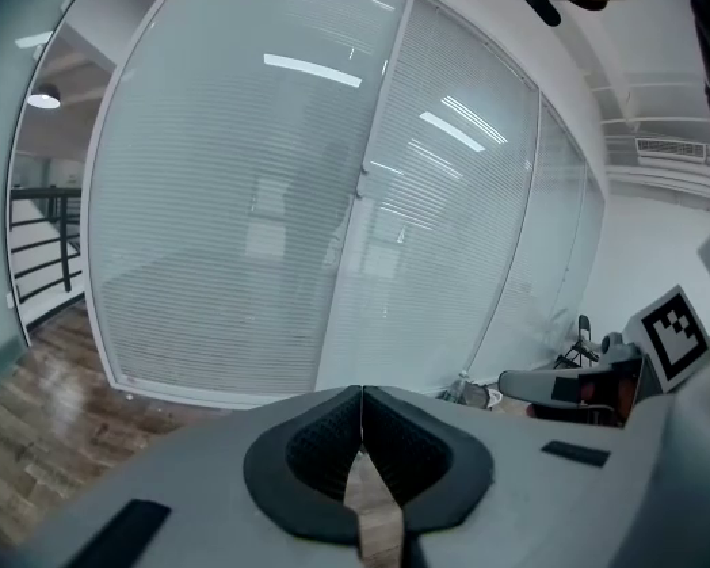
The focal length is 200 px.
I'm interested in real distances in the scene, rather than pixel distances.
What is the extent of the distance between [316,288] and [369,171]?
1.633ft

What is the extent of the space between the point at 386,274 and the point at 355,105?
691 mm

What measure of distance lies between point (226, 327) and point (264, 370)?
27.2 cm

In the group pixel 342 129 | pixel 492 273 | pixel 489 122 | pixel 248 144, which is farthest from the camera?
pixel 492 273

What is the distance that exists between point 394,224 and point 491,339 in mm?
1158

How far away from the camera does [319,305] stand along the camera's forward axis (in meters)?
0.834

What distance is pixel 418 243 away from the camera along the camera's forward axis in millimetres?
872

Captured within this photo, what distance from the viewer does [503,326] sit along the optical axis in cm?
129.4

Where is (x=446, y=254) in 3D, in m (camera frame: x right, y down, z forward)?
(0.444, -0.146, 0.936)

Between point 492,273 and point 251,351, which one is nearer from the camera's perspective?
point 251,351

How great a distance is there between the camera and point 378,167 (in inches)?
28.42

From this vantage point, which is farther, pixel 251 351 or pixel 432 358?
pixel 432 358

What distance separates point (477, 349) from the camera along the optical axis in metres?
1.274

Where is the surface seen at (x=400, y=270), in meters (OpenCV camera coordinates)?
(0.200, -0.060, 0.886)

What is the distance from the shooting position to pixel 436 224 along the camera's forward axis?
87.0 cm

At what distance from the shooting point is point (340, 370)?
966 millimetres

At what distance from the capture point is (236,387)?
0.848 metres

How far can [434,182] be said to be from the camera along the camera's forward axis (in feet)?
2.638

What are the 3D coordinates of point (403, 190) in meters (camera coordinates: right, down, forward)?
(0.194, -0.382, 0.778)

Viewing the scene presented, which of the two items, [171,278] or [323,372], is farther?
[323,372]

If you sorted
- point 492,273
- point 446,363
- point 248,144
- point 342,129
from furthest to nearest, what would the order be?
1. point 446,363
2. point 492,273
3. point 342,129
4. point 248,144

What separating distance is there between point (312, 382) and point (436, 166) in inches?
46.26

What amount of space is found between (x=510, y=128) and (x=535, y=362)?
7.953ft
